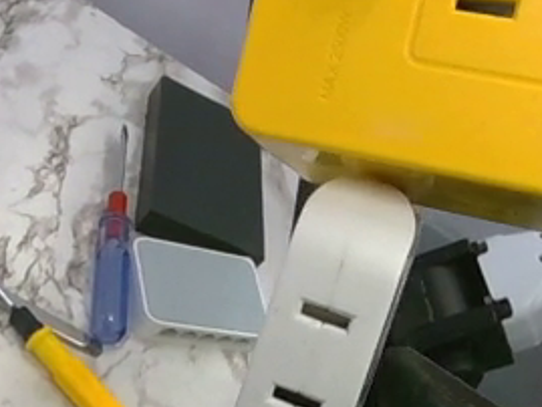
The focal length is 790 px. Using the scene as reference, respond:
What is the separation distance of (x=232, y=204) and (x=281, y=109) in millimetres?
504

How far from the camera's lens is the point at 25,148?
1.830 ft

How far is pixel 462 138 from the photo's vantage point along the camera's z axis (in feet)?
0.356

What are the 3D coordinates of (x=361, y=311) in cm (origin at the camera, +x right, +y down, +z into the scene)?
(1.3, 1.5, 11.4)

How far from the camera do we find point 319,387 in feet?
0.375

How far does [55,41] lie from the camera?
65.5 centimetres

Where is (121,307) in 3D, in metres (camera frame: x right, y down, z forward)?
(-0.096, 0.067, 0.501)

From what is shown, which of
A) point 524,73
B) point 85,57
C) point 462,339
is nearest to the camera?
point 524,73

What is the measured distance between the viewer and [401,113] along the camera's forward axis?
11.0 centimetres

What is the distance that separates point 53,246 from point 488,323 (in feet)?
0.921

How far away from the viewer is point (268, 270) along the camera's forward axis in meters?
0.632

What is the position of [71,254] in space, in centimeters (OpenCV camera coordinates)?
(-13.5, 3.5, 52.3)

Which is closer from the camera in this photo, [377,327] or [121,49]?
[377,327]

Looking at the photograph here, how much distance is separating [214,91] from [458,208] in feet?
2.107

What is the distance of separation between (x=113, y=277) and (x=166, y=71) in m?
0.270

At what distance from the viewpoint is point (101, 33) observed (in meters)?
0.701

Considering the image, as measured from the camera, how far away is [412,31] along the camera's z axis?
111 millimetres

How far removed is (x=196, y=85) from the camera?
0.740 metres

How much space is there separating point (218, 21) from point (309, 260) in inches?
26.13

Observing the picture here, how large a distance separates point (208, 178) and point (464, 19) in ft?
1.690

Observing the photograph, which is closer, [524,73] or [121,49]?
[524,73]

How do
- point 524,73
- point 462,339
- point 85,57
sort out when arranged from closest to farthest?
1. point 524,73
2. point 462,339
3. point 85,57

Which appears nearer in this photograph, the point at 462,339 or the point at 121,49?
the point at 462,339
